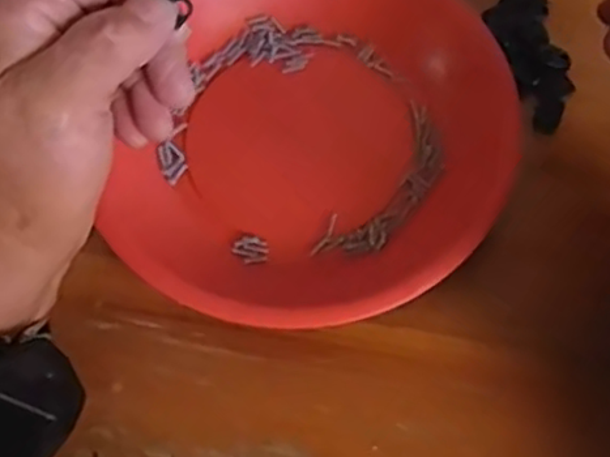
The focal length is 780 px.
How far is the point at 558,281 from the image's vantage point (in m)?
0.34

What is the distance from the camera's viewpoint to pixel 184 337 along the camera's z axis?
1.122 feet

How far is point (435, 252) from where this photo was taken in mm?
326

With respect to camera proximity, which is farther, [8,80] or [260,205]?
[260,205]

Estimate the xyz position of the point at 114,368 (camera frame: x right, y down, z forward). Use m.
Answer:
(-0.081, 0.060, 0.339)

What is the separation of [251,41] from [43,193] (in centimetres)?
18.3

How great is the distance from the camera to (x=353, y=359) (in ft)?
1.09

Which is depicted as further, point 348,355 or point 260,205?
point 260,205

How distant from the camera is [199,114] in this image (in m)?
0.38

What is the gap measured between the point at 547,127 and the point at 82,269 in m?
0.23

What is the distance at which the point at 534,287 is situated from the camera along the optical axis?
13.36 inches

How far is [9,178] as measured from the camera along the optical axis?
241 mm

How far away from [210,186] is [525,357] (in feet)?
0.54

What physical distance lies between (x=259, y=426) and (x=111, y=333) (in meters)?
0.08

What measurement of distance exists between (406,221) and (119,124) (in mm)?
132

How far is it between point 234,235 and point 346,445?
106mm

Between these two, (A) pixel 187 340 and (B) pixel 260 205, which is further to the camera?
(B) pixel 260 205

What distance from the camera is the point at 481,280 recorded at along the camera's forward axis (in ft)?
1.14

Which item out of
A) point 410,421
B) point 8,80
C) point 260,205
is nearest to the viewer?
point 8,80

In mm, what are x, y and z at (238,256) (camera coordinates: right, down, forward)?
(-29, 12, 349)

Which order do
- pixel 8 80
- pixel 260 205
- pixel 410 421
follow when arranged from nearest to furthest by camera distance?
pixel 8 80, pixel 410 421, pixel 260 205

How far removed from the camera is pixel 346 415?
1.063ft

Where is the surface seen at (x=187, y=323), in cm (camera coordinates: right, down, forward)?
(-5.1, 4.1, 34.4)
